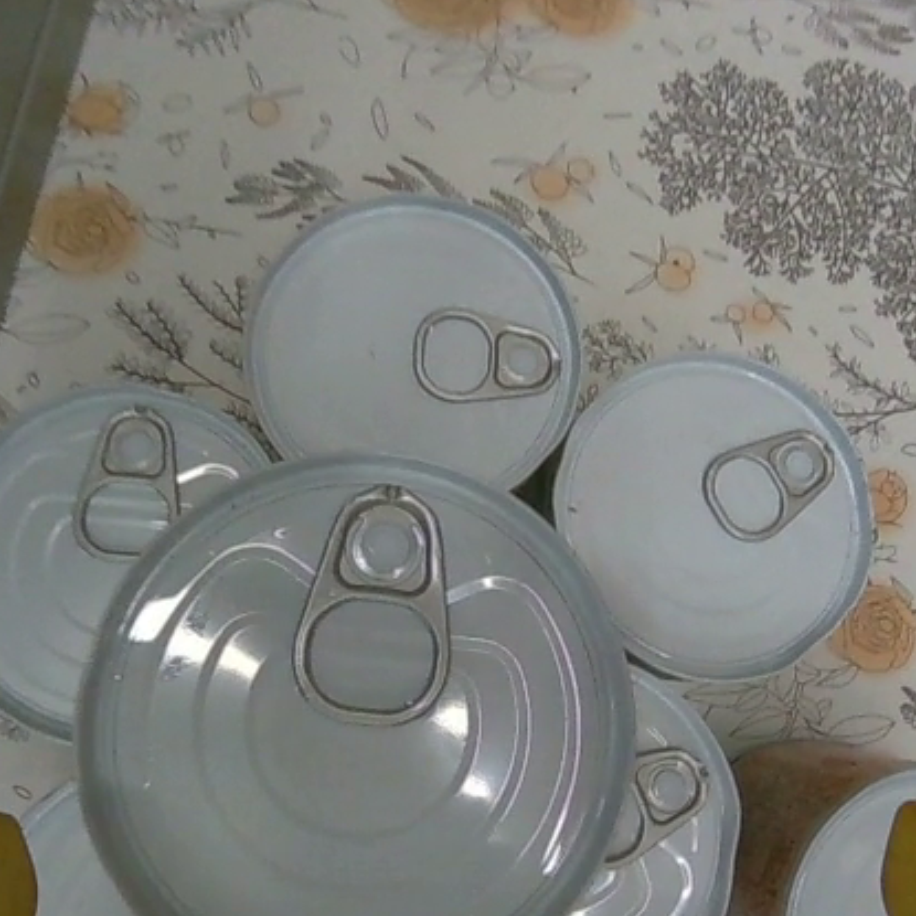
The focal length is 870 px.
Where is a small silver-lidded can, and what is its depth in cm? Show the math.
Location: (341, 722)
Edges: (98, 643), (609, 835)
Size in the image = sqrt((609 - 98)^2 + (835 - 643)^2) = 546 px
Real size ≈ 7.3 cm
Depth = focal length * real size / size in the image = 870 * 7.3 / 546 = 11.6 cm
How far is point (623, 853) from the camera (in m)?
0.174
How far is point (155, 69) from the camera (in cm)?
25.9
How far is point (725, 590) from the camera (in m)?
0.191
